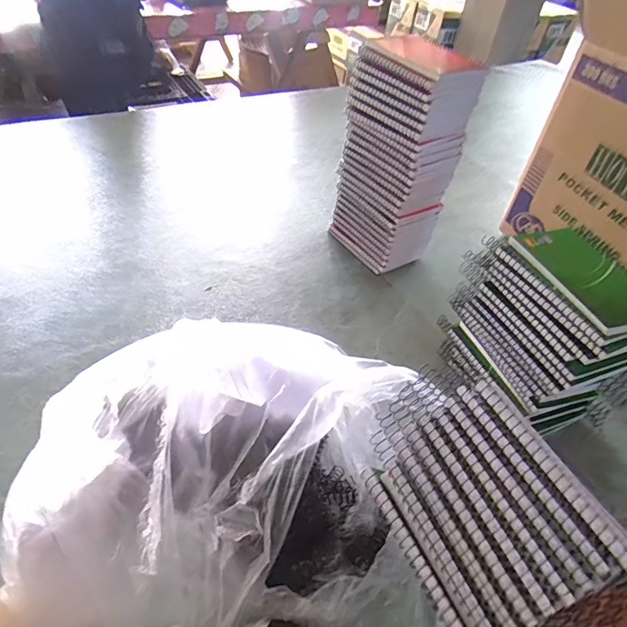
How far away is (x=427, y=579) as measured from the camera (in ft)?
0.899

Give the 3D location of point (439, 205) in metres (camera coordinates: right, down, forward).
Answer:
(0.179, -0.154, 0.631)

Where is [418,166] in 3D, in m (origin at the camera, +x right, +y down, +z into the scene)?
(0.126, -0.176, 0.533)

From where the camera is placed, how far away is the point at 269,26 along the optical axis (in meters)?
2.006

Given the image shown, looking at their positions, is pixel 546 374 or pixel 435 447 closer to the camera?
pixel 435 447

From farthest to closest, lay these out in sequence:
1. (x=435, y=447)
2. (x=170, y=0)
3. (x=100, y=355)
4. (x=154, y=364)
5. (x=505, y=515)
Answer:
(x=170, y=0), (x=100, y=355), (x=154, y=364), (x=435, y=447), (x=505, y=515)

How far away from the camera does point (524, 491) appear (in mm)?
271

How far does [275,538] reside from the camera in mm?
295

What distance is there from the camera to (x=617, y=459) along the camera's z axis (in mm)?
495

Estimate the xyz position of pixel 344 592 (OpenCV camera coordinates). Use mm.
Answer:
(24, 219, 349)

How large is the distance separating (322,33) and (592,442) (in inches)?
89.63

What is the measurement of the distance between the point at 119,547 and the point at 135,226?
0.519 metres

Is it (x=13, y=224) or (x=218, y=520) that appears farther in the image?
(x=13, y=224)

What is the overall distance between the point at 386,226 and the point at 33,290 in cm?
48.2

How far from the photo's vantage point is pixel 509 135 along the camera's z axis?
1086 mm

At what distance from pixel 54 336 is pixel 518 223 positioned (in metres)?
0.696

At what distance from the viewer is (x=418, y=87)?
473 mm

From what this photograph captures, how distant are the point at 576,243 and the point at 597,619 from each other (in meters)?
0.320

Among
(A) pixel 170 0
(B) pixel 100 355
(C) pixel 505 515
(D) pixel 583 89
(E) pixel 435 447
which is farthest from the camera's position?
(A) pixel 170 0

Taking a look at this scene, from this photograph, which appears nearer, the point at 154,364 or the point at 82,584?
the point at 82,584

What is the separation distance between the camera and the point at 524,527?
0.264 meters

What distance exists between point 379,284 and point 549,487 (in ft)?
1.421

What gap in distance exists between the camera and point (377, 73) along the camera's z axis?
0.524 meters
